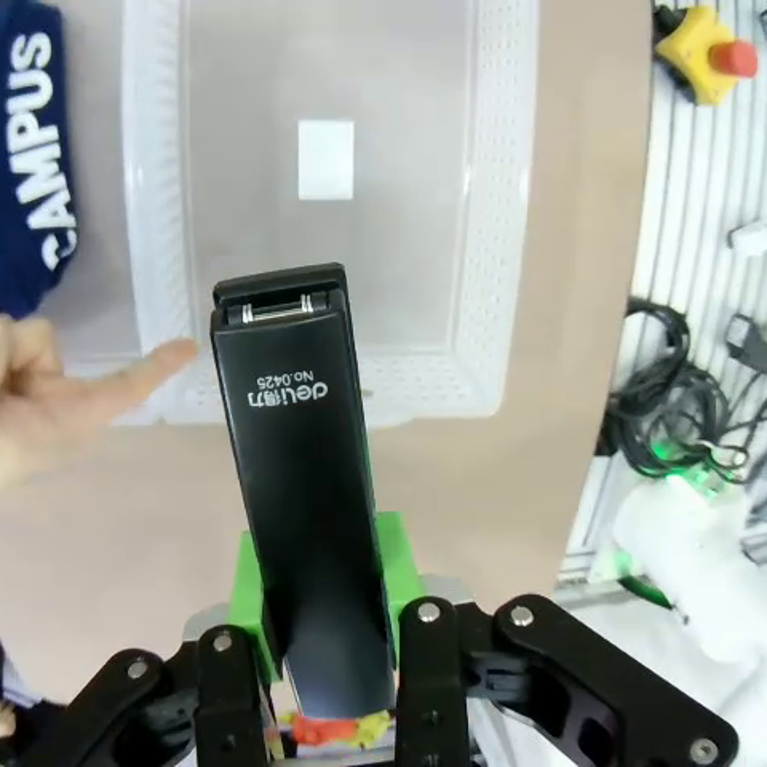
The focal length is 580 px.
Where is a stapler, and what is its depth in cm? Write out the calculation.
Location: (298, 481)
Edges: (245, 503), (370, 487)
Apparent size = sqrt((370 - 245)^2 + (503 - 487)^2) = 126 px
True size ≈ 2.6 cm
Depth = focal length * true size / apparent size = 580 * 2.6 / 126 = 12.0 cm
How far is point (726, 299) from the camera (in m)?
0.552
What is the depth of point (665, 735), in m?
0.065
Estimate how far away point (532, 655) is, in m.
0.090
